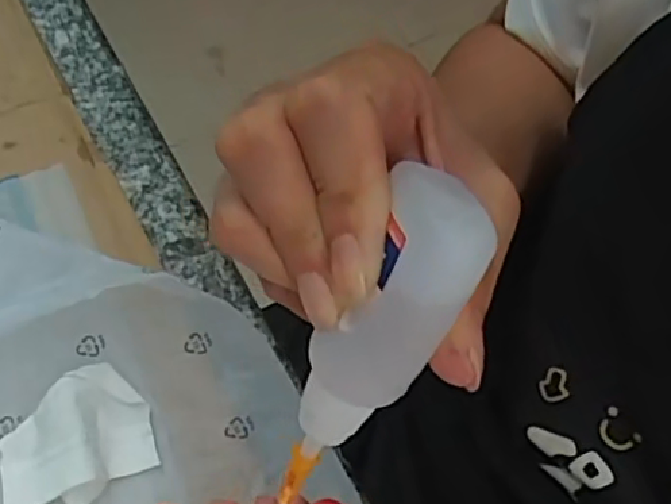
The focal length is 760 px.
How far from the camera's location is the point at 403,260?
0.485 feet

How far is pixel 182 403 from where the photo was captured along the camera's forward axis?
306 millimetres

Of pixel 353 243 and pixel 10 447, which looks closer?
pixel 353 243

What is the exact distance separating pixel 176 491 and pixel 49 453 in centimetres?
5.0

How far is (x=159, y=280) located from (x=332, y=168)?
0.170m

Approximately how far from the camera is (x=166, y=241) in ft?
1.159

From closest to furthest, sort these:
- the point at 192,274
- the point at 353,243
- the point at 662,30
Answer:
the point at 353,243 → the point at 662,30 → the point at 192,274

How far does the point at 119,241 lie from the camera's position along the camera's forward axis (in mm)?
351

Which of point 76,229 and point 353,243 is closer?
point 353,243

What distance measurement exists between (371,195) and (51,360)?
20.5 cm

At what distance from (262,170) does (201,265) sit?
0.202 meters

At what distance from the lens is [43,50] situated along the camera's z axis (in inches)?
15.94

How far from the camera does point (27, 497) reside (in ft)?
0.913

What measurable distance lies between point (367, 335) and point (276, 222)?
30 millimetres

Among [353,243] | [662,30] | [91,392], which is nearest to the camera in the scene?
[353,243]

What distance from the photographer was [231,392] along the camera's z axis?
312mm

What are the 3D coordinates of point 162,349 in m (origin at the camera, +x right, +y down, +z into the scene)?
(-0.072, 0.040, 0.313)

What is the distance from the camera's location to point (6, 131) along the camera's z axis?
369 mm

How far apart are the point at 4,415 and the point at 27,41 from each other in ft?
0.705

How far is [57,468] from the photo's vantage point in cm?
27.7

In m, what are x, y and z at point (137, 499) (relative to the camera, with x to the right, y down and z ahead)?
(-0.076, 0.094, 0.287)

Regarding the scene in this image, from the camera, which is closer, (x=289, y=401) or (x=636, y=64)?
(x=636, y=64)

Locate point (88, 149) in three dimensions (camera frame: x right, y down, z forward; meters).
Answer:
(-0.124, -0.052, 0.372)
